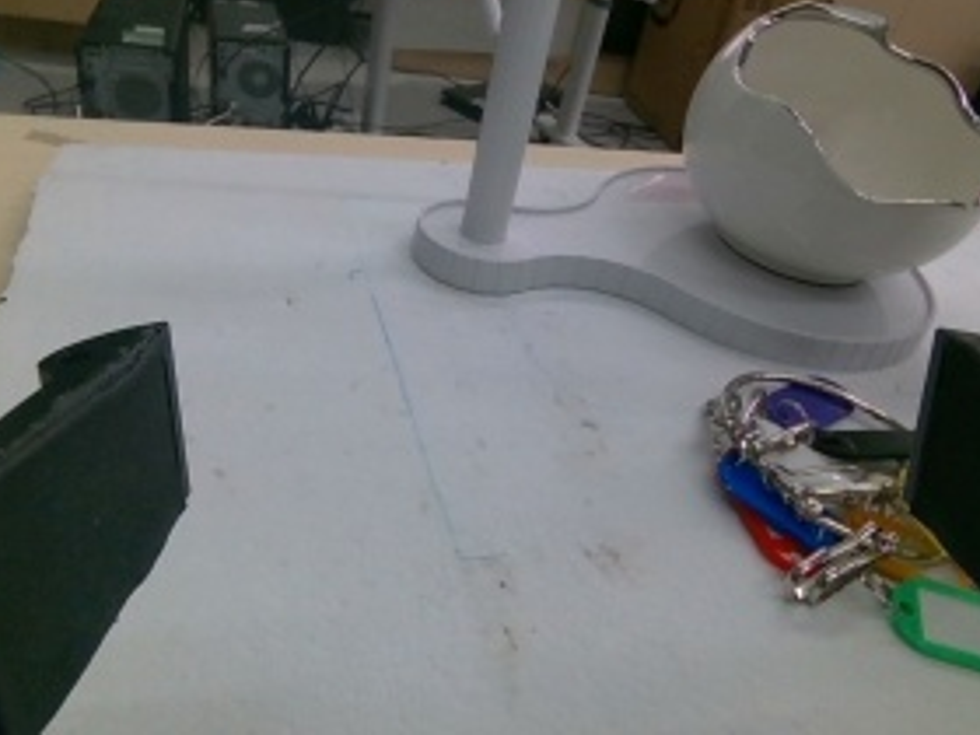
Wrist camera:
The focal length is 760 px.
Q: At what distance from the camera does the white egg-shaped bowl appear?
1: 300 millimeters 2: 203 millimeters
A: 1
Q: Do you know how wide the white egg-shaped bowl is?
1: 127 millimeters 2: 268 millimeters 3: 566 millimeters 4: 1197 millimeters
A: 1
